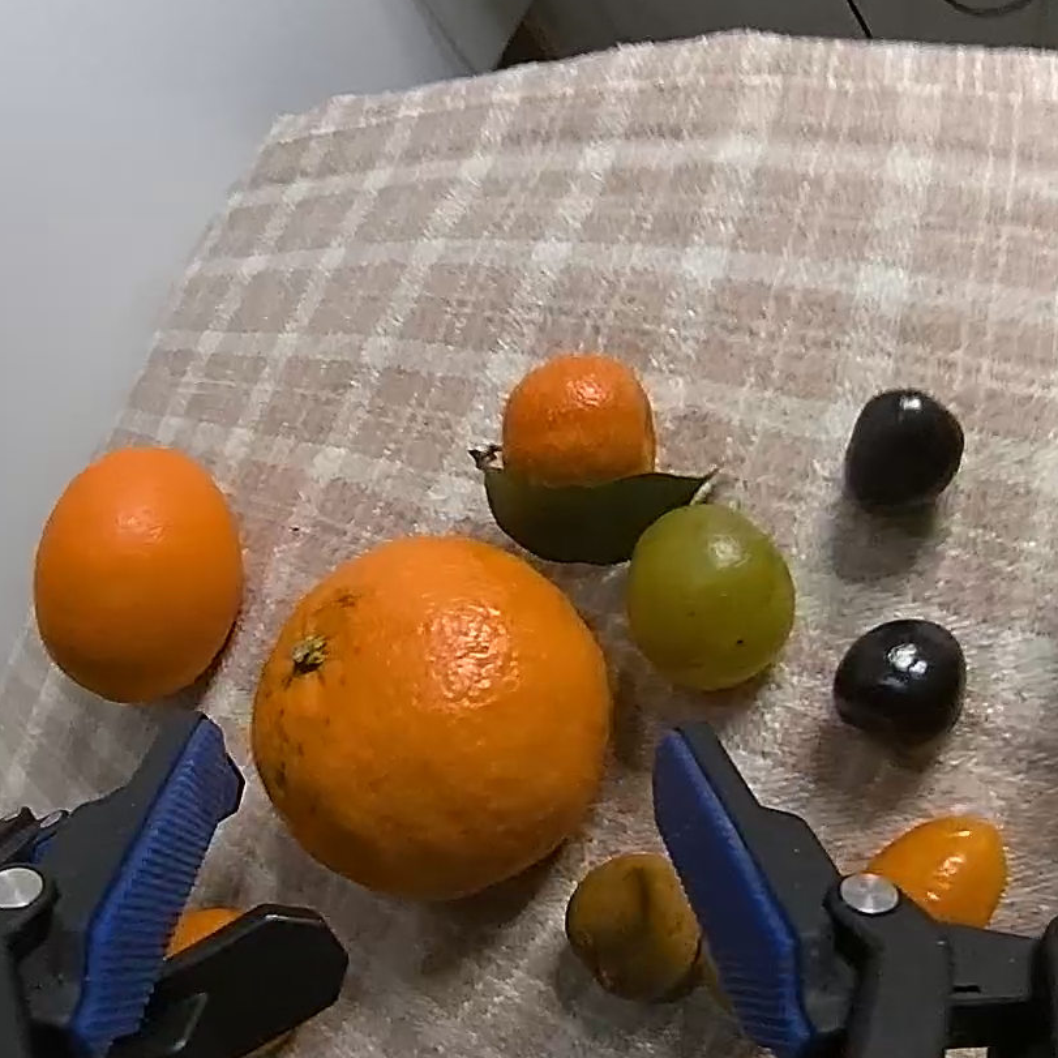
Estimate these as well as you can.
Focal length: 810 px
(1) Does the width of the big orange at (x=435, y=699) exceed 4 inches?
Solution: no
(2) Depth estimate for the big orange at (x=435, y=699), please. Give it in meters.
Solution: 0.133
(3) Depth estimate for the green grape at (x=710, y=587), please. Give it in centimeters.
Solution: 13.6
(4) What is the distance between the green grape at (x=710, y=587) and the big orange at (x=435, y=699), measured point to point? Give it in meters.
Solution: 0.052
